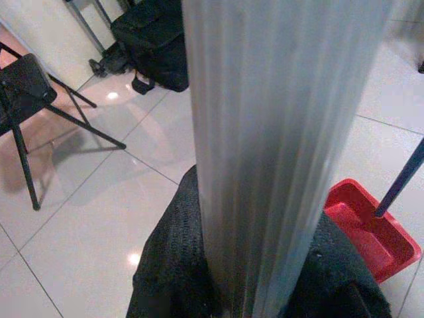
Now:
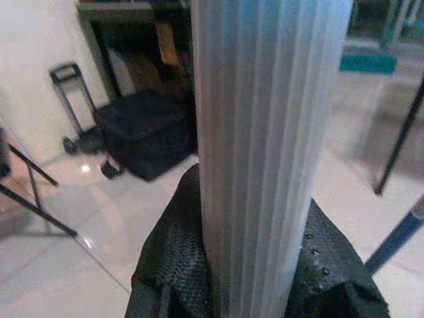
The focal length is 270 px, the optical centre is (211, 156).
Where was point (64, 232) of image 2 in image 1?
[114, 145]
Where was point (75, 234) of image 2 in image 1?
[124, 146]
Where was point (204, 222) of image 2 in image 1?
on the gripper
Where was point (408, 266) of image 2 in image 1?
out of view
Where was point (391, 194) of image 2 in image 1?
out of view
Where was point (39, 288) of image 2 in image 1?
[106, 191]
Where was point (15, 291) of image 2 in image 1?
[89, 195]
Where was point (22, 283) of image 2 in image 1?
[92, 188]
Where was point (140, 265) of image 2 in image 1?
on the gripper
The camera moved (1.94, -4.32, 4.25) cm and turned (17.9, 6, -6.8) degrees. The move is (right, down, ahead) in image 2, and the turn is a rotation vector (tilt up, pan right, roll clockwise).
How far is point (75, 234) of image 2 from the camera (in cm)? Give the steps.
Same point in image 1: (124, 146)
Lens distortion: small
Without the rotation = (124, 146) rotated by (-17.9, -6, 6.8) degrees = (85, 220)
Shift in y = 220 - 234 = -14 px
Pixels from centre = 220 - 156 = 64 px
Depth = (focal length · move down - pixels from centre · move ahead) / shift = (270 · (-4.32) - 64 · 4.25) / (-14) = (-1166.4 - 272) / (-14) = -1438.4 / (-14) = 102.7 cm
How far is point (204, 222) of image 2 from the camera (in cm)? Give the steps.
Same point in image 1: it moves with the camera, so can't triangulate
Estimated depth ≈ 5.8 cm
